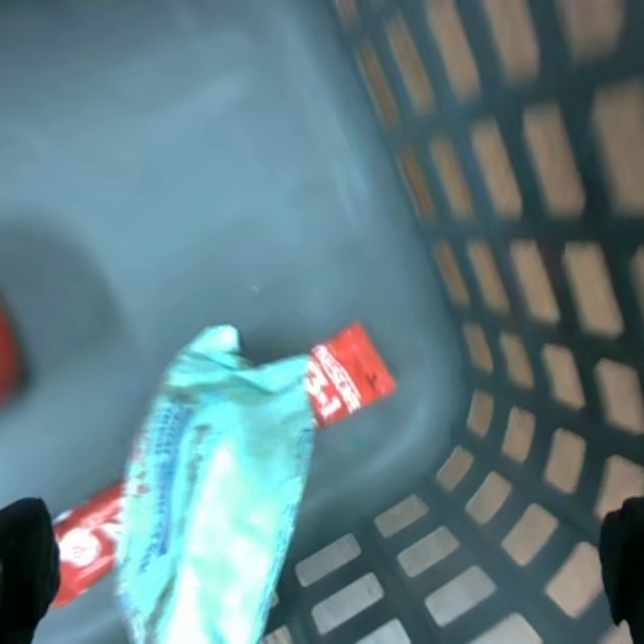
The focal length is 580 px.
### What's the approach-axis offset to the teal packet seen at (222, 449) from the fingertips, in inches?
2.4 in.

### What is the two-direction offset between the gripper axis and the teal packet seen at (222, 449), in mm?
32 mm left, 33 mm down.

